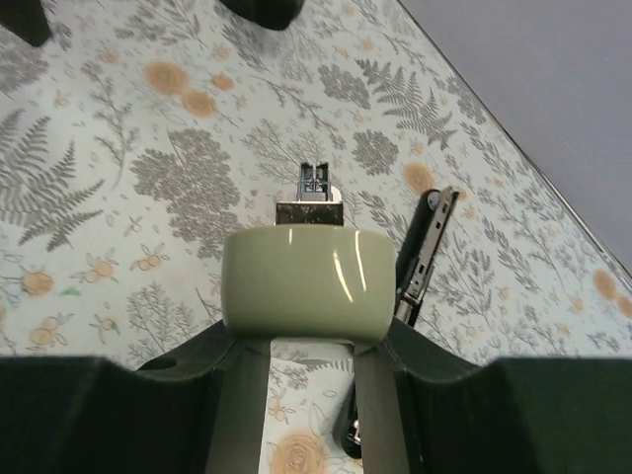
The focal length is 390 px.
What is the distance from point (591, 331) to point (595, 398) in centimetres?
53.6

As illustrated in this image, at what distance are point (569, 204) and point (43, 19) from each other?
23.76 inches

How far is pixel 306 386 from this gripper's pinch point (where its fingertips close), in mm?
201

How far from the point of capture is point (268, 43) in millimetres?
438

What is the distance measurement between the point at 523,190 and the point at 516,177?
0.76 inches

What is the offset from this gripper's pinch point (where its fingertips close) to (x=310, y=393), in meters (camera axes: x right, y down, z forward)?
(-0.003, 0.107, 0.173)

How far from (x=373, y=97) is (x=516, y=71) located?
0.211 m

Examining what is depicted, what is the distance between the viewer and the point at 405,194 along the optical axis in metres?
0.432

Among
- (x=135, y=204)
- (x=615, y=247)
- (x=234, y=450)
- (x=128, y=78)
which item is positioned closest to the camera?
(x=234, y=450)

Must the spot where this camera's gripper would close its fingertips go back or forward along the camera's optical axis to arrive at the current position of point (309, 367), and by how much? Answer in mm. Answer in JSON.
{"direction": "forward", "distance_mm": 180}

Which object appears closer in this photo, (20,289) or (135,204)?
(20,289)

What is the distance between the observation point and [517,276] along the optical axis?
0.449 m

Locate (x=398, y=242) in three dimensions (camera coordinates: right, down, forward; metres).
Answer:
(0.086, 0.001, 0.406)

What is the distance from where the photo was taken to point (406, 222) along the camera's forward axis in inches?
16.49

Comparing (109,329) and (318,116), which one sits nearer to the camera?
(109,329)

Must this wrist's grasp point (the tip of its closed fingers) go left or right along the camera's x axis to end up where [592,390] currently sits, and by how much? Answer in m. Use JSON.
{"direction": "right", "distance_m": 0.025}

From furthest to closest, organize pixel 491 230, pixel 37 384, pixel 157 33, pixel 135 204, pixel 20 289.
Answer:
1. pixel 491 230
2. pixel 157 33
3. pixel 135 204
4. pixel 20 289
5. pixel 37 384

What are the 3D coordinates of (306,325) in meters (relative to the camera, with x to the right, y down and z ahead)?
(-0.002, 0.019, 0.087)

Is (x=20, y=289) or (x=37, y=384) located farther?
(x=20, y=289)

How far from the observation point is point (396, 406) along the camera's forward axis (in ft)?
0.213

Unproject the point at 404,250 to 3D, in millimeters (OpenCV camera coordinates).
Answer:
(91, 9, 402)

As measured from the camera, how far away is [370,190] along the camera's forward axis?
41.7 centimetres

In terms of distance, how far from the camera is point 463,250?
43.4cm

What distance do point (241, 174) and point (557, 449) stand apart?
14.20 inches

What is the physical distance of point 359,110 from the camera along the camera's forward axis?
0.453 m

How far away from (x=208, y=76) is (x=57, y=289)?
9.71 inches

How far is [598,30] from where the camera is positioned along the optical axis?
1.417ft
